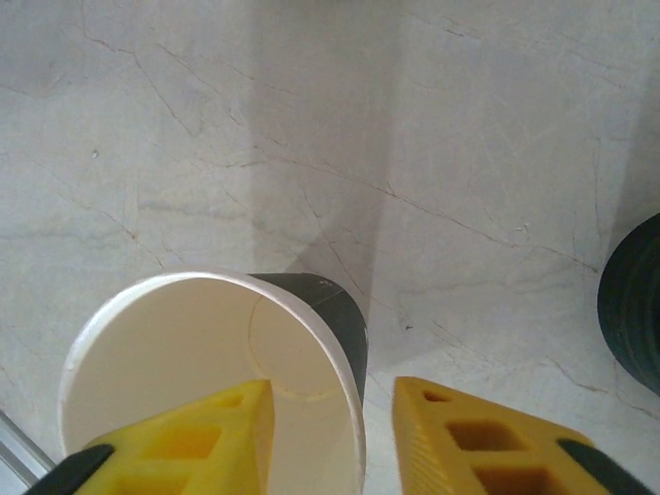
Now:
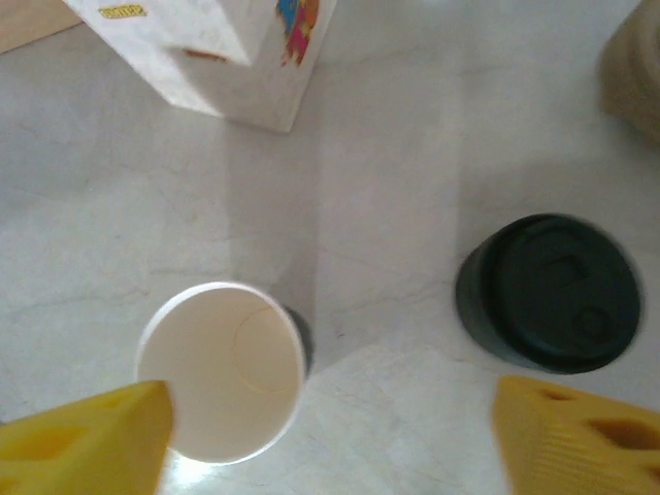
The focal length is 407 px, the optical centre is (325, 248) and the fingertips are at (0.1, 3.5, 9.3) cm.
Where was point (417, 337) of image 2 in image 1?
[527, 345]
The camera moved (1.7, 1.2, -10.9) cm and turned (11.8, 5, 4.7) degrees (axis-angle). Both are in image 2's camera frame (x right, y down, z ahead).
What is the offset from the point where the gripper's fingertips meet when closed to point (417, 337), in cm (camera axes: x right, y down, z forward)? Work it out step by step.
Match in image 1: (527, 345)
Lens distortion: small
With the camera's turn undone = (527, 345) rotated by (-11.8, -5, -4.7) degrees = (507, 417)
Shift in x = 507 - 417 = 90 px
Pixels from centre = 507 - 325 = 182 px
Depth = (focal length × move right - pixels from centre × move ahead) / shift = (407 × 1.7 - 182 × (-10.9)) / 90 = (691.9 - (-1983.8)) / 90 = 2675.7 / 90 = 29.7 cm
Right of the camera = (x - centre x) × depth / focal length = (417 - 325) × 29.7 / 407 = 6.7 cm
Down from the camera = (y - centre y) × depth / focal length = (337 - 248) × 29.7 / 407 = 6.5 cm
Offset = (right, down, depth) - fingertips = (6.7, 6.5, 29.7) - (0.1, 3.5, 9.3) = (6.6, 3.0, 20.4) cm
Would the fingertips close on that exact spot? no
